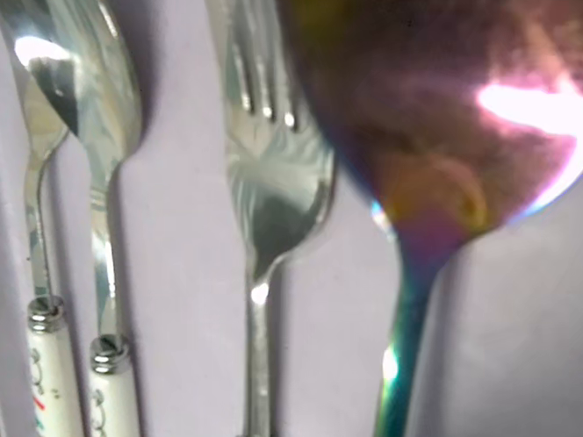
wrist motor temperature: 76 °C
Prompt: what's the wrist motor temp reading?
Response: 76 °C

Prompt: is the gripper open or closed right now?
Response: Can't tell, no gripper fingers are visible in this photo.

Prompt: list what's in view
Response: fork, white-handled utensils, large iridescent utensil

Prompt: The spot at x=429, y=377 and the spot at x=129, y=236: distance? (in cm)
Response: ~7.7 centimetres

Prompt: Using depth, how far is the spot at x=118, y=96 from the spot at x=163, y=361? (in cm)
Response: ~5.9 centimetres

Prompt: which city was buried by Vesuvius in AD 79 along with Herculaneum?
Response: Pompeii

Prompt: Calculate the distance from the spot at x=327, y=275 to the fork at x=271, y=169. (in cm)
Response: ~1.8 centimetres

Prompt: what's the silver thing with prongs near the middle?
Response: a fork

